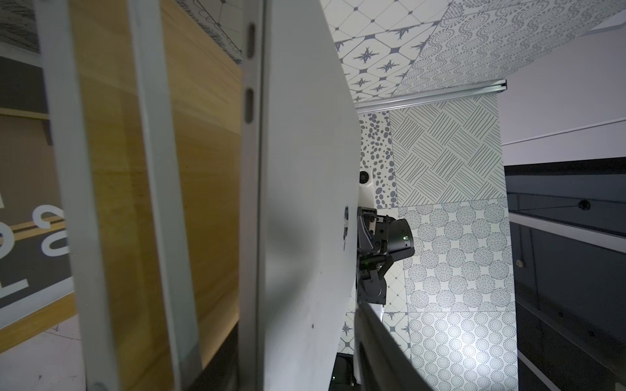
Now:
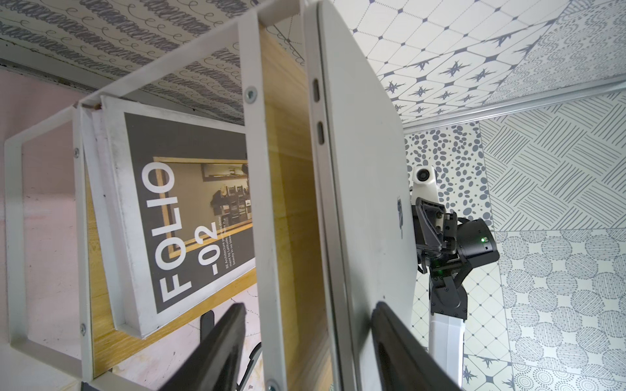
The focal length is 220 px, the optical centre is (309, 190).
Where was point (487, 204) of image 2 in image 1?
[393, 184]
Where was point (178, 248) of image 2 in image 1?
[1, 235]
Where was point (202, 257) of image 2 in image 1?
[50, 246]
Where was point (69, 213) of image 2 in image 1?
out of view
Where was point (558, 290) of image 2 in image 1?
[439, 250]
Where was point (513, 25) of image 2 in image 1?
[409, 19]
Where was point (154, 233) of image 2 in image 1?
out of view
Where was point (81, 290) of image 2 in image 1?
out of view
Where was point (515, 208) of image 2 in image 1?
[413, 186]
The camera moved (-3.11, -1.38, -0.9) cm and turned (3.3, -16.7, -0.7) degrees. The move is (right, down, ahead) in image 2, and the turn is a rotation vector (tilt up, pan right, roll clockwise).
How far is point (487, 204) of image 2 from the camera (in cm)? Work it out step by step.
In image 1: (393, 184)
Lens distortion: small
With the camera's turn undone = (393, 184) rotated by (-3.3, 16.7, 0.7) degrees = (478, 198)
Parallax in x = 478 - 487 = -9 px, too small to triangulate
Depth: about 65.2 cm
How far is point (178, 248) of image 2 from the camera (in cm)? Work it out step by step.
In image 1: (1, 235)
Lens distortion: small
With the camera's turn undone = (1, 235) rotated by (-3.3, 16.7, 0.7) degrees = (136, 232)
Parallax in x = 136 - 178 = -42 px
Pixels from centre = 136 - 309 = -173 px
Depth = (focal length * move right - pixels from centre * move ahead) / parallax = (220 * (-3.11) - (-173) * (-0.9)) / (-42) = (-684.2 - 155.7) / (-42) = -839.9 / (-42) = 20.0 cm
